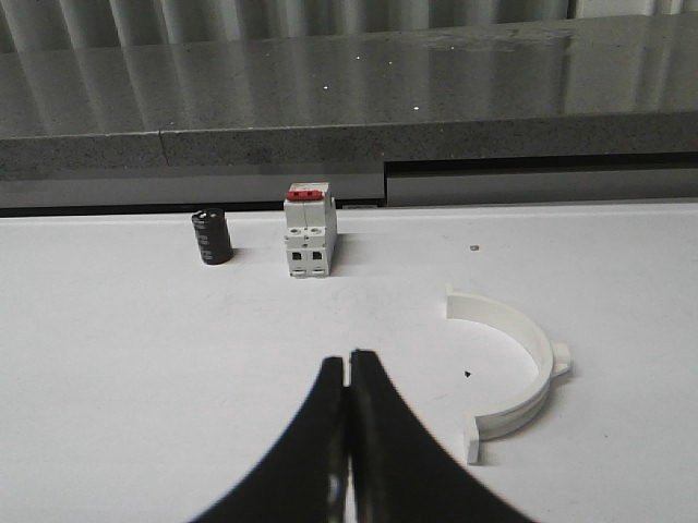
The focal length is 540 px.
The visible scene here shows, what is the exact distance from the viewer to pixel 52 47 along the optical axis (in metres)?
1.119

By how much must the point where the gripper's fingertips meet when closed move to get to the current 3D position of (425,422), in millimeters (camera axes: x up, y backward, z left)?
(-73, -211, -46)

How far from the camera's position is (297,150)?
543mm

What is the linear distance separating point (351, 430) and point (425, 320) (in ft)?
1.076

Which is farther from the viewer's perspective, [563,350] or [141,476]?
[563,350]

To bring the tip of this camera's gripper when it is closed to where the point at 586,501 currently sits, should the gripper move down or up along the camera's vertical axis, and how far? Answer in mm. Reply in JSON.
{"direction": "down", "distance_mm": 96}

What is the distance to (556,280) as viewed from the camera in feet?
1.453

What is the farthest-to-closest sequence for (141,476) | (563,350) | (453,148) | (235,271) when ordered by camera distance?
(453,148) > (235,271) > (563,350) > (141,476)

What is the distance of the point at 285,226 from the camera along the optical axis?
1.852 feet

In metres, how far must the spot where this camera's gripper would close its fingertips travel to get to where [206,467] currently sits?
0.230

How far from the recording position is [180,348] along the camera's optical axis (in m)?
0.404

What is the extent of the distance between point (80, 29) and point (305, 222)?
2.929 feet

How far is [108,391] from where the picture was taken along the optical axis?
0.370 metres

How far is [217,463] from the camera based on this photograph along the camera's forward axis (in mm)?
311

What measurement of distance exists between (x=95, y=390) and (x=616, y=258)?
0.424 metres

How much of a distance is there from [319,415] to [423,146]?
1.526 ft

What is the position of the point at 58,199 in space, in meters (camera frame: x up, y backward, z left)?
(0.057, -0.626, 0.332)

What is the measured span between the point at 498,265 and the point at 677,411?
18.1cm

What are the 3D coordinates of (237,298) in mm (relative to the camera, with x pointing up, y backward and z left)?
(-42, -456, 92)

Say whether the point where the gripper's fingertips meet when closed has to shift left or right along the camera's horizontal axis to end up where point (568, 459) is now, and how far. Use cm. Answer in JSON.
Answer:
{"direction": "right", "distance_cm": 11.9}

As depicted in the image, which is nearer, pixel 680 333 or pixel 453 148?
pixel 680 333

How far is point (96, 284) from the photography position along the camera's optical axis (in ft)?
1.614

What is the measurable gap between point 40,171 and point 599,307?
57.6cm

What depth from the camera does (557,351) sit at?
349 mm

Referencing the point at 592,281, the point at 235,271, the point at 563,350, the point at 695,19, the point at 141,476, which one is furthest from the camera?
the point at 695,19

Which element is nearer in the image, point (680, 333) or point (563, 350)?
point (563, 350)

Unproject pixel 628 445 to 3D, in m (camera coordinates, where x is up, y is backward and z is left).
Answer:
(-0.109, -0.301, -0.157)
